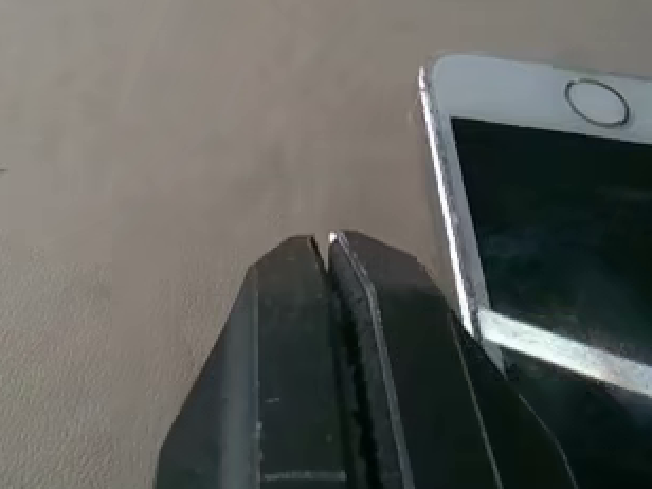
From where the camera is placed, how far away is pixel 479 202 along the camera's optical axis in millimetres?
119

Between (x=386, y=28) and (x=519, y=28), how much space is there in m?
0.029

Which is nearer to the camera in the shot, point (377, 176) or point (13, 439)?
point (13, 439)

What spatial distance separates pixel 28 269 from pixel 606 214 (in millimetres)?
81

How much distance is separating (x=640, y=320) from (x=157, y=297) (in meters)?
0.063

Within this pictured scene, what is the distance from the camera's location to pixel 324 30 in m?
0.155

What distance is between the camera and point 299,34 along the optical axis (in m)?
0.153

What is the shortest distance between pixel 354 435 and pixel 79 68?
0.310 feet

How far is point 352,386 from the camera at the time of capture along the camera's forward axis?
0.227 feet

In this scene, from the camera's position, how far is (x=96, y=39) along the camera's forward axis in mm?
141

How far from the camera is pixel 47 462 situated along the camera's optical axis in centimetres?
9.4

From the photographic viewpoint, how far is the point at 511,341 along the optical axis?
0.106 metres

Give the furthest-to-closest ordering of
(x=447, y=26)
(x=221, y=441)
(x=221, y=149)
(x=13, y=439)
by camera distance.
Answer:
(x=447, y=26) > (x=221, y=149) > (x=13, y=439) > (x=221, y=441)

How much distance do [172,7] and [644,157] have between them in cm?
8.5

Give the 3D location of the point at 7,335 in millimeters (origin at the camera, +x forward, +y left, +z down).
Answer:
(103, 40, 12)

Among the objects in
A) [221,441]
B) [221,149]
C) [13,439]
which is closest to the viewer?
[221,441]

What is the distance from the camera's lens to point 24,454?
9.4cm

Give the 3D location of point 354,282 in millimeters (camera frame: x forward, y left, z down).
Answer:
(85, -3, 4)

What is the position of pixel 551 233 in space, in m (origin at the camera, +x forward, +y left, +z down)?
(0.119, -0.031, -0.002)

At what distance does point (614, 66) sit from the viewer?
0.166 m

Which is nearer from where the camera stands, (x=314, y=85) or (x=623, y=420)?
(x=623, y=420)

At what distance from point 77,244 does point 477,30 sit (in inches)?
3.68

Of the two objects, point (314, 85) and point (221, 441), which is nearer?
point (221, 441)
